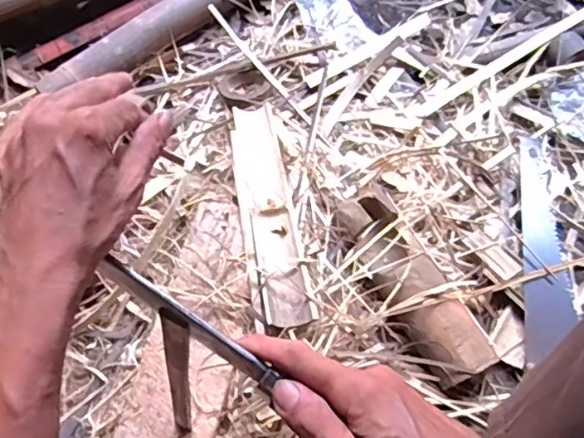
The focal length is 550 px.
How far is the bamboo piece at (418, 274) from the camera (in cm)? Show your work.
Edge pixels: (351, 199), (473, 374)
True size ≈ 29.0 cm
Size in pixels = √((473 − 351)² + (374 − 199)²) = 213 px
Depth = focal length × true size / size in pixels = 550 × 29.0 / 213 = 74.9 cm
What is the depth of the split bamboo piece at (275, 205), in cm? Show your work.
Edge pixels: (241, 109), (289, 327)
True size ≈ 32.6 cm
Size in pixels = √((289 − 241)² + (327 − 109)²) = 223 px
Depth = focal length × true size / size in pixels = 550 × 32.6 / 223 = 80.4 cm
